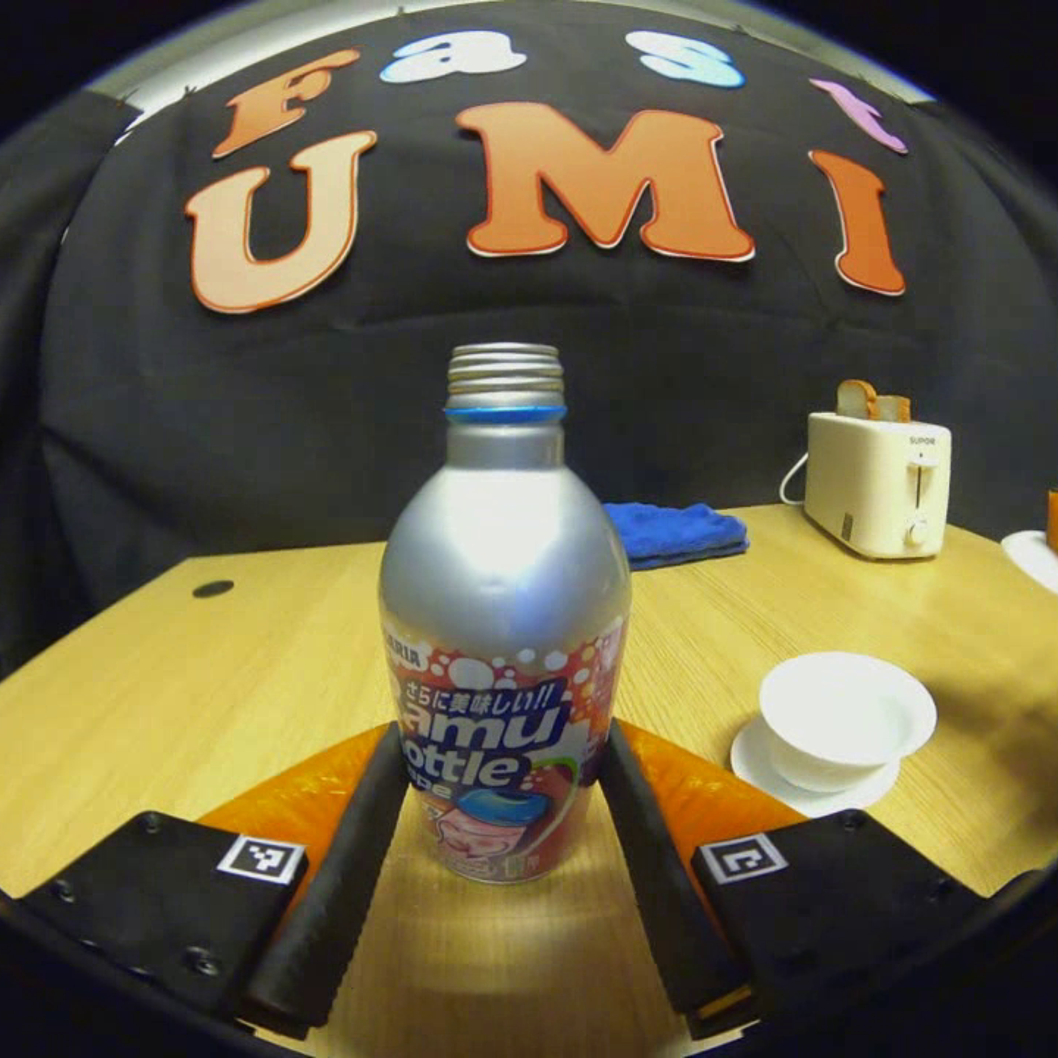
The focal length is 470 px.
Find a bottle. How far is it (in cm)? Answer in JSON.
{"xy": [501, 563], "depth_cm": 8.3}
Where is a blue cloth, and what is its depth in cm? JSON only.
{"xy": [691, 534], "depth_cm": 42.2}
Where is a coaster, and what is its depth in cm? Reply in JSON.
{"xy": [750, 761], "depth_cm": 16.0}
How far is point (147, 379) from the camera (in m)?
0.48
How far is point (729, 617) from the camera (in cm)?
31.0
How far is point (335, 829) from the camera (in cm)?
8.0
